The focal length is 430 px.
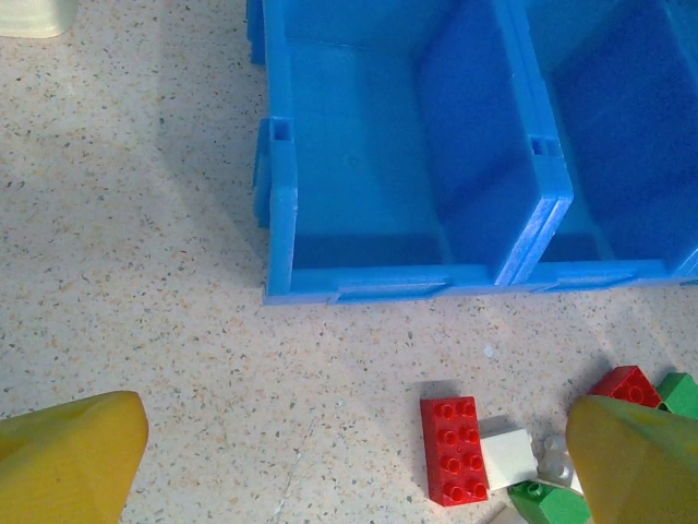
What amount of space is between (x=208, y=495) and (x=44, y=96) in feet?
0.91

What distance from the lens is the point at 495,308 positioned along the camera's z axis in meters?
0.33

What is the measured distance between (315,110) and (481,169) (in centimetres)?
13.8

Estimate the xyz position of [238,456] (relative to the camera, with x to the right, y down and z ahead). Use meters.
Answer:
(-0.066, 0.117, 0.252)

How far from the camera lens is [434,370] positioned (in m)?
0.30

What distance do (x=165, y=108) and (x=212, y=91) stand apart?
37 millimetres

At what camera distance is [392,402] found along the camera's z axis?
286mm

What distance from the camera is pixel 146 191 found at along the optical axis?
0.926ft

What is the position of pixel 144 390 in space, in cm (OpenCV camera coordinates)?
(-12.1, 7.6, 24.9)

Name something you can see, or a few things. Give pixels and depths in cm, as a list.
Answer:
- red lego (458, 448): 26.9 cm

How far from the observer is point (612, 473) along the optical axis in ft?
0.26

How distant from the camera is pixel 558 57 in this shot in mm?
390

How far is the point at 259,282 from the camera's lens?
0.936 ft

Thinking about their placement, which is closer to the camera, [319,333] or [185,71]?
[319,333]

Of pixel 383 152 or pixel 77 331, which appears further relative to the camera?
pixel 383 152

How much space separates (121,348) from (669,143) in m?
0.40

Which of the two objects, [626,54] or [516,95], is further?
[626,54]

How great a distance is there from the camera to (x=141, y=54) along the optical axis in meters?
0.31
